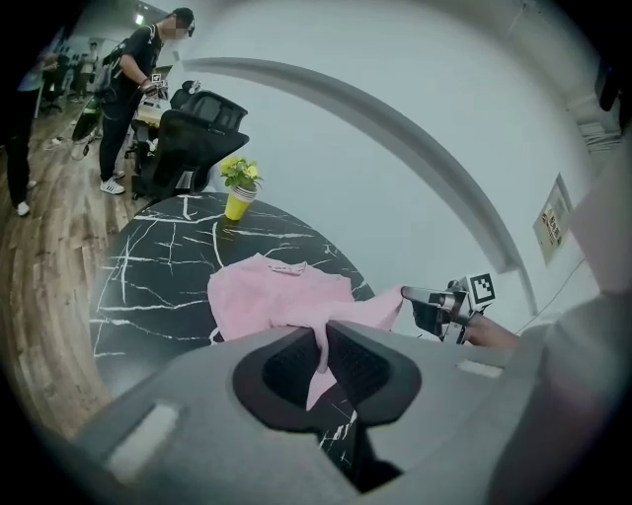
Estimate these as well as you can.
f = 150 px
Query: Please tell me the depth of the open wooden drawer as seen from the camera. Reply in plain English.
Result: I don't see any open wooden drawer in this image.
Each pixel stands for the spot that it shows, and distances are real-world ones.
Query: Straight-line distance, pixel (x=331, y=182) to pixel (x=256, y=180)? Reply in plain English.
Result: The 3D distance between pixel (x=331, y=182) and pixel (x=256, y=180) comes to 26.0 in.
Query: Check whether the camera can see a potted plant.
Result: Yes.
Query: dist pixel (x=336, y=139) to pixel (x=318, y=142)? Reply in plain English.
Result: The distance of pixel (x=336, y=139) from pixel (x=318, y=142) is about 4.8 in.
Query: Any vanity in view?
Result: No.
